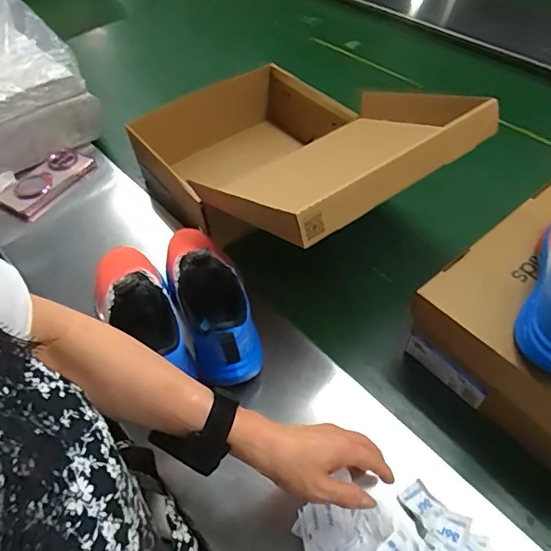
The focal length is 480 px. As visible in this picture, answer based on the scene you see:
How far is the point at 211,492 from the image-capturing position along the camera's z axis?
511 millimetres

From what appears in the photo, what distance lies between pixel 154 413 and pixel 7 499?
0.631 ft

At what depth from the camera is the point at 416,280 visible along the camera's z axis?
65.8cm

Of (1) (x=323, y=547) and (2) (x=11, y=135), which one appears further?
(2) (x=11, y=135)

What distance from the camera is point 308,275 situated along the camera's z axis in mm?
696

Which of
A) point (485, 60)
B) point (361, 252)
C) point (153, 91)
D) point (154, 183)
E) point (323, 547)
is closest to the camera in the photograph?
point (323, 547)

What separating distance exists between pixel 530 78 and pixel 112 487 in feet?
3.731

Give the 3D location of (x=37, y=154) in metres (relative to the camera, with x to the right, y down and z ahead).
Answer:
(-0.413, -0.209, 0.831)

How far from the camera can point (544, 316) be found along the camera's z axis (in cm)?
43.8

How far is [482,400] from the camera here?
54.5 cm

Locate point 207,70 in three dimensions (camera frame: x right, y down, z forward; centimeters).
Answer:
(-20.2, -60.7, 142.2)

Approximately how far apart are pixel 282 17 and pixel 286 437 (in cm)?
121.1

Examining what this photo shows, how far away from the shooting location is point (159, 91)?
4.786 ft

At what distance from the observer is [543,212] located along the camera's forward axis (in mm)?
603

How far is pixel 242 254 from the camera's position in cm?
70.7

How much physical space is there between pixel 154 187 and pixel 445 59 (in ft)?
2.562

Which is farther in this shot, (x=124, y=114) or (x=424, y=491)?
(x=124, y=114)

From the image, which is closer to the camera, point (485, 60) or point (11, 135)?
point (11, 135)

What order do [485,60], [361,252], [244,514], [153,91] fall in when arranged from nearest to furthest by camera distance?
[244,514] < [361,252] < [485,60] < [153,91]

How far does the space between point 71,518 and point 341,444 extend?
10.00 inches

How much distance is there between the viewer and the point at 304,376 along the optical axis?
22.88 inches

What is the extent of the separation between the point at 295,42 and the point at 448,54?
0.378 m

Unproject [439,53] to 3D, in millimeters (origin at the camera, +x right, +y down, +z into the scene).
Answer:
(390, -527, 1142)
